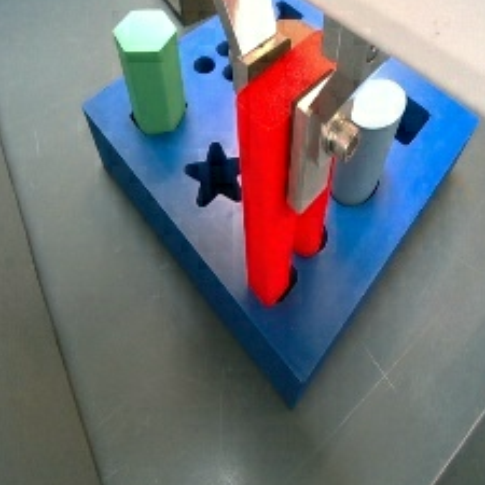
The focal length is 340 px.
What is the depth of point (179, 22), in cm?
40.3
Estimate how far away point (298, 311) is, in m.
0.196
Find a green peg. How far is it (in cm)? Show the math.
Position in the image: (145, 39)
Edge pixels: (126, 74), (179, 68)
Size in the image = √((179 − 126)² + (74 − 68)²) = 53 px
Actual size ≈ 3.6 cm
Distance = focal length × actual size / size in the image = 340 × 3.6 / 53 = 23.1 cm
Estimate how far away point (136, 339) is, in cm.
23.6
